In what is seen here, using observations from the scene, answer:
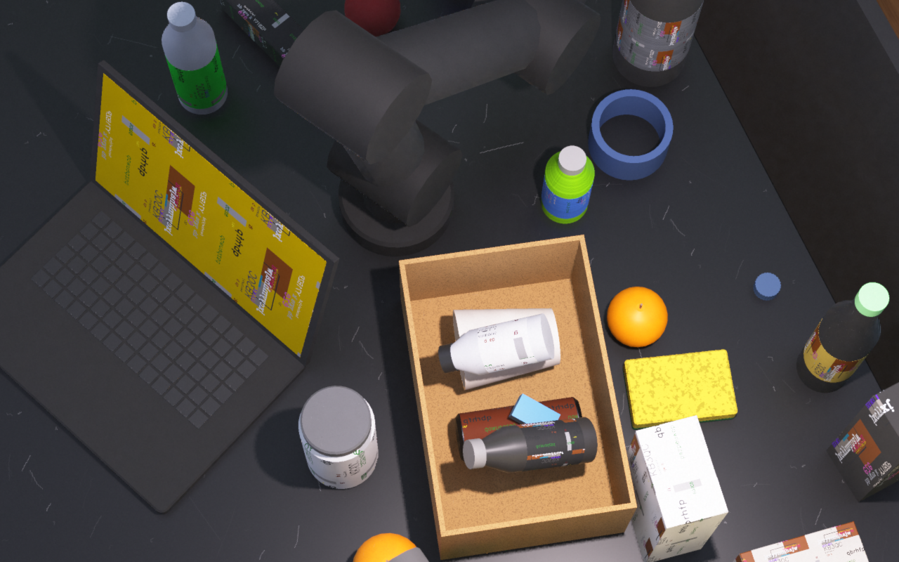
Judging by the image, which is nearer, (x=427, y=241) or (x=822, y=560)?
(x=822, y=560)

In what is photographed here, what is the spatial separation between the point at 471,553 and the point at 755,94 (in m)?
0.813

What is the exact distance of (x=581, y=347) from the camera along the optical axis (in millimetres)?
1893

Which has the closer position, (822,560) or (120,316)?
(822,560)

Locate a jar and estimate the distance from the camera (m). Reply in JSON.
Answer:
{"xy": [338, 437], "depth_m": 1.710}

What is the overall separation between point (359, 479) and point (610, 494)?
0.272 m

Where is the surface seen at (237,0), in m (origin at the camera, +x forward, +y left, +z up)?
(2.001, 0.250, 0.331)

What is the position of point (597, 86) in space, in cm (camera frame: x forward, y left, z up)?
(201.0, -17.5, 23.0)

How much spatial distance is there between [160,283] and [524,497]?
0.472m

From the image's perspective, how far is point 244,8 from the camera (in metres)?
1.998

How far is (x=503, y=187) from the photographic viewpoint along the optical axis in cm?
196.4

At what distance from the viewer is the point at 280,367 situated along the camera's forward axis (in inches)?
73.70

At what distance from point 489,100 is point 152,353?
49.3cm

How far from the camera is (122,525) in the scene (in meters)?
1.821

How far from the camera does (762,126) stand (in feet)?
7.516

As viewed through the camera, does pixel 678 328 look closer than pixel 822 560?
No

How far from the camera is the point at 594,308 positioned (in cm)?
178.6

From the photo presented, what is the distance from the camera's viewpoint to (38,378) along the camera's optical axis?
73.42 inches

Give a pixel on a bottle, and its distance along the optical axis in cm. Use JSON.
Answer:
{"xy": [534, 446], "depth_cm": 172.8}
